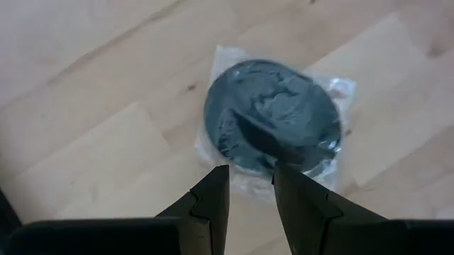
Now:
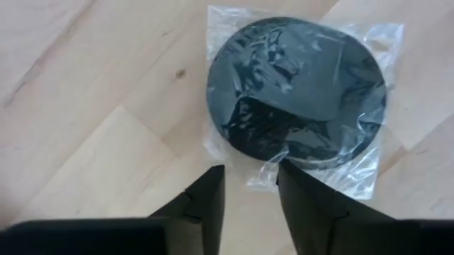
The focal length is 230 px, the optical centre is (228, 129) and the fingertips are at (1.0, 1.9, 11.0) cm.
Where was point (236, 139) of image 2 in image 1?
[223, 146]
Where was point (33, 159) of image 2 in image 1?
[53, 128]
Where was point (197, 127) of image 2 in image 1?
[192, 131]
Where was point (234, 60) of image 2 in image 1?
[230, 85]
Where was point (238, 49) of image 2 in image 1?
[234, 77]
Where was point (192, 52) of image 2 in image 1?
[203, 74]
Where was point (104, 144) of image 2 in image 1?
[115, 130]
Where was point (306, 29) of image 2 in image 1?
[284, 72]
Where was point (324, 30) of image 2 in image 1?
[296, 75]
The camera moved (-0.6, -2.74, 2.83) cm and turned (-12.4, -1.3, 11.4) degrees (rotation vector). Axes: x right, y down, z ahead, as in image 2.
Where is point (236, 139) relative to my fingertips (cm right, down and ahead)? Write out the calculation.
Match in image 1: (223, 146)
Lens distortion: small
Without the rotation = (223, 146) rotated by (12.4, 1.3, -11.4) degrees = (227, 96)
Disparity in y = 96 - 139 = -43 px
Pixels from centre = 96 - 129 = -33 px
Depth = (focal length × move down - pixels from centre × move ahead) / disparity = (230 × (-2.74) - (-33) × 2.83) / (-43) = (-630.2 - (-93.39)) / (-43) = -536.81 / (-43) = 12.5 cm
Right of the camera = (x - centre x) × depth / focal length = (236 - 228) × 12.5 / 230 = 0.4 cm
Down from the camera = (y - centre y) × depth / focal length = (139 - 129) × 12.5 / 230 = 0.5 cm
Offset = (right, down, depth) - fingertips = (0.4, 0.5, 12.5) - (1.0, 1.9, 11.0) = (-0.6, -1.4, 1.5) cm
Would the fingertips close on that exact spot? no
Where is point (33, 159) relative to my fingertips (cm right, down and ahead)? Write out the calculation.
Match in image 1: (53, 128)
Lens distortion: small
Without the rotation = (53, 128) rotated by (12.4, 1.3, -11.4) degrees = (58, 113)
Disparity in y = 113 - 159 = -46 px
Pixels from centre = 113 - 129 = -16 px
Depth = (focal length × move down - pixels from centre × move ahead) / disparity = (230 × (-2.74) - (-16) × 2.83) / (-46) = (-630.2 - (-45.28)) / (-46) = -584.92 / (-46) = 12.7 cm
Right of the camera = (x - centre x) × depth / focal length = (33 - 228) × 12.7 / 230 = -10.8 cm
Down from the camera = (y - centre y) × depth / focal length = (159 - 129) × 12.7 / 230 = 1.7 cm
Offset = (right, down, depth) - fingertips = (-10.8, 1.7, 12.7) - (1.0, 1.9, 11.0) = (-11.8, -0.2, 1.7) cm
Would the fingertips close on that exact spot? no
